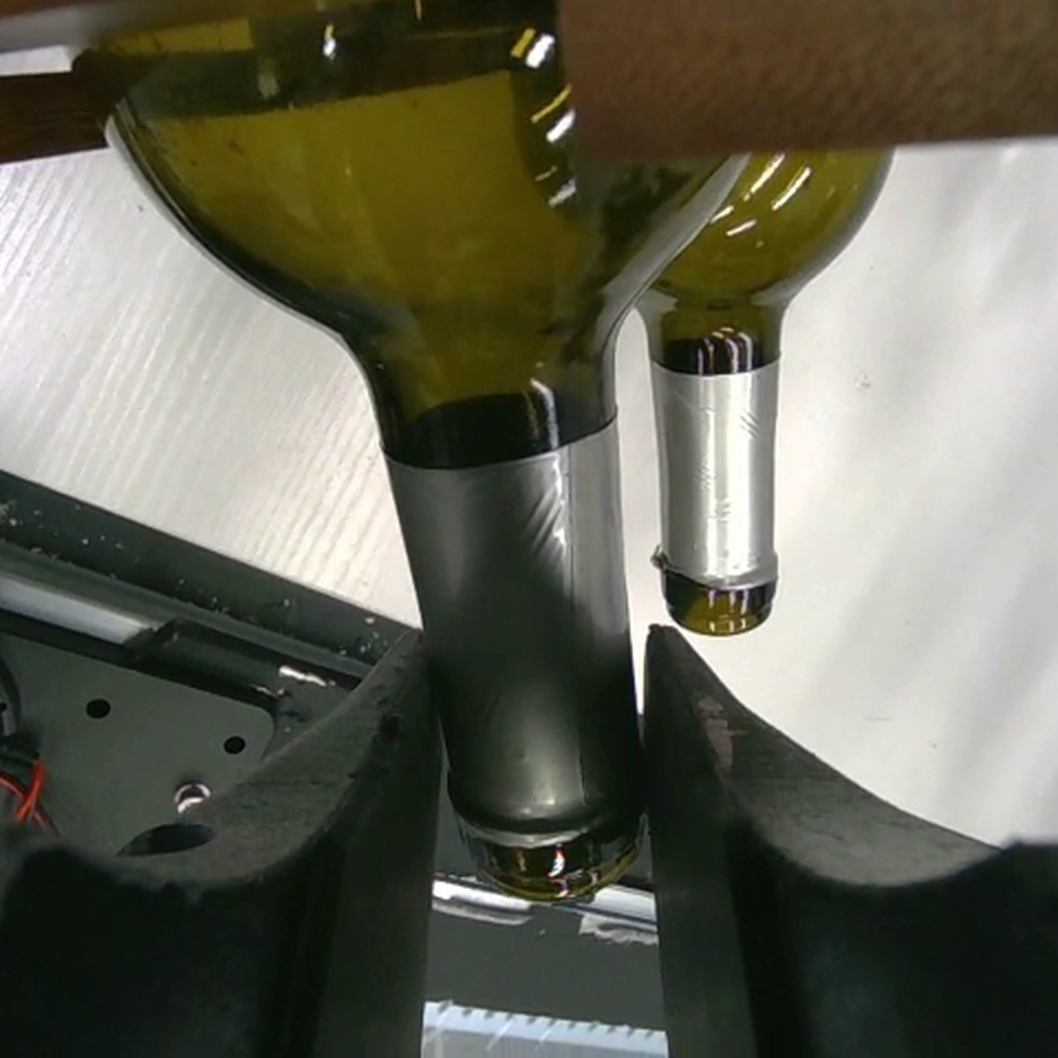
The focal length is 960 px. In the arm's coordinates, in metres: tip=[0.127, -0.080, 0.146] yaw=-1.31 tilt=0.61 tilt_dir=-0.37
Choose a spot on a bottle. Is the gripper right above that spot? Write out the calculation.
Bottle: pixel (799, 203)
Spot straight below the gripper: (545, 650)
Error right in the image ≈ 0.068 m
Error up in the image ≈ 0.062 m
Image right, in the arm's axes = (cos(yaw), sin(yaw)) = (cos(-1.31), sin(-1.31)) = (0.258, -0.966)
Image up, in the arm's axes = (-sin(yaw), cos(yaw)) = (0.966, 0.258)
Move = error right × image right + error up × image up = 0.068 × (0.258, -0.966) + 0.062 × (0.966, 0.258) = (0.077, -0.050) m
New position = tip + move = (0.127, -0.080) + (0.077, -0.050) = (0.204, -0.130) m
Distance to move = √(0.077² + (-0.050)²) = 0.092 m
Lined up (within 0.02 m)? 0.092 ≥ 0.02, so no
